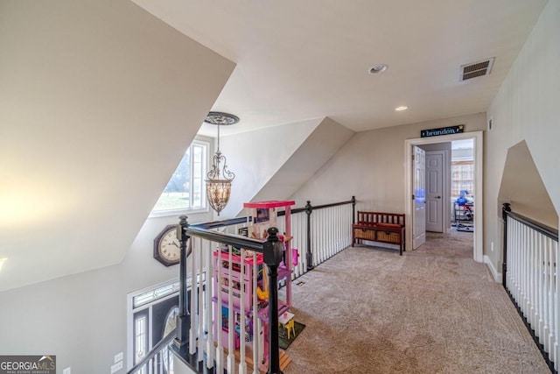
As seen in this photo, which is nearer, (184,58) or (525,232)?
(184,58)

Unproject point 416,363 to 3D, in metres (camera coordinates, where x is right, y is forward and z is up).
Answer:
(1.00, 1.60, -1.28)

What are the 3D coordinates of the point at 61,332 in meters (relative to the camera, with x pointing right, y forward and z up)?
(-3.12, 3.13, -2.08)

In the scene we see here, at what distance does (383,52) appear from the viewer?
6.16 feet

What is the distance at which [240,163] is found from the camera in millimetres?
4730

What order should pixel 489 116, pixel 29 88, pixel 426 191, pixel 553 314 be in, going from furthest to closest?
pixel 426 191 → pixel 489 116 → pixel 553 314 → pixel 29 88

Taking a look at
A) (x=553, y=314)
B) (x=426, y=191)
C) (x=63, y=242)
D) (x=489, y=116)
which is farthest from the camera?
(x=426, y=191)

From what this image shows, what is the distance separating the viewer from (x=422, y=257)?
383 cm

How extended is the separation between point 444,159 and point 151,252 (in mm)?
7188

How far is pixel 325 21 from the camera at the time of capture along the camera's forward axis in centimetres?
150

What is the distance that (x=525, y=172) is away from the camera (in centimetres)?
228

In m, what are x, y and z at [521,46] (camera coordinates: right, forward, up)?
(2.00, 1.82, 1.16)

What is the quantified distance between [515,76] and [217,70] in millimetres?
2777

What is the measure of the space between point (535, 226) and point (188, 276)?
5.09 meters

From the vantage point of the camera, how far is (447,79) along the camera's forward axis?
2.39 metres

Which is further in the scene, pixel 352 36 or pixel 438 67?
pixel 438 67

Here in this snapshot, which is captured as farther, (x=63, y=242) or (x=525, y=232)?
(x=63, y=242)

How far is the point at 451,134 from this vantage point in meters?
3.77

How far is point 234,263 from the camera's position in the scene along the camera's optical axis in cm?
169

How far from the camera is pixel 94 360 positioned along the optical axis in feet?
11.3

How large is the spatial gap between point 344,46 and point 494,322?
2.80 metres

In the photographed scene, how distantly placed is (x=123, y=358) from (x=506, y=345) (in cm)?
529

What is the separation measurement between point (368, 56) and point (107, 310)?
5103mm
